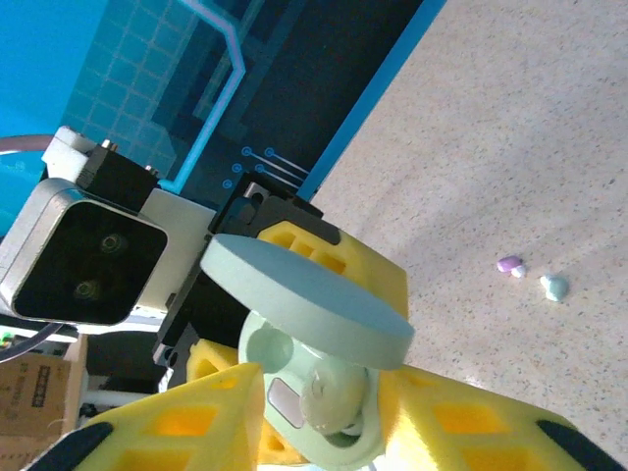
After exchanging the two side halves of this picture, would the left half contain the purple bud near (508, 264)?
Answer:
yes
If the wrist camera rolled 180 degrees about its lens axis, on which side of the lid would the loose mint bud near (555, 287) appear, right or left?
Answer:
left
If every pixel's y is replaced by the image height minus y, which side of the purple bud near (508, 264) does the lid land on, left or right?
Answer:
left
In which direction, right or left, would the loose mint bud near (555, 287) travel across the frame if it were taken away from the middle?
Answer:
right
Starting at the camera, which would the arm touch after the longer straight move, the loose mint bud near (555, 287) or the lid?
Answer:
the loose mint bud
